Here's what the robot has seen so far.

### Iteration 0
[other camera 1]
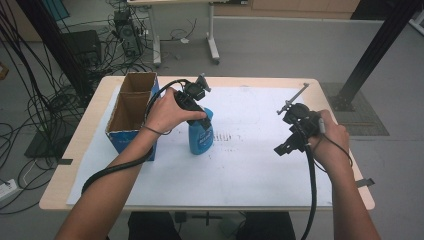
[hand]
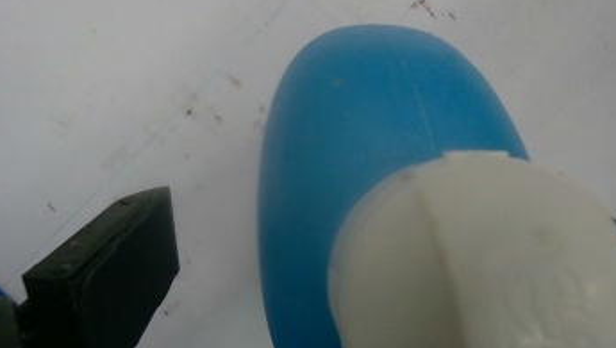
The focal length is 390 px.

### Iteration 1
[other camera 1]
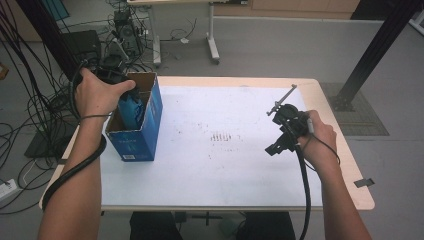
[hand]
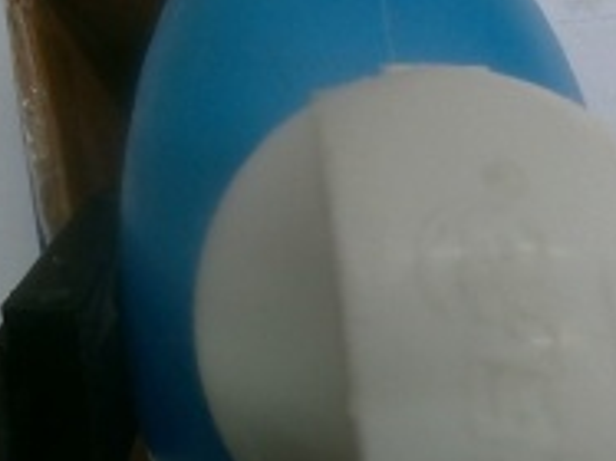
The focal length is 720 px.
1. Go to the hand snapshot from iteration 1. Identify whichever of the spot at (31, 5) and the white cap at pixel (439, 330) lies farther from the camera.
The spot at (31, 5)
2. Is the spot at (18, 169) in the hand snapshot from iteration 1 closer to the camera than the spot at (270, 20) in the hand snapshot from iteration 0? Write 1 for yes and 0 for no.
0
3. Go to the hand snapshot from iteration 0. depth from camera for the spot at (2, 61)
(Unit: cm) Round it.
~22 centimeters
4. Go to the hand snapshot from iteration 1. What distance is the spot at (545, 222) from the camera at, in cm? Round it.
~6 centimeters
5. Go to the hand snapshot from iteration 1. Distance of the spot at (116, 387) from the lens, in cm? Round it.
~8 centimeters
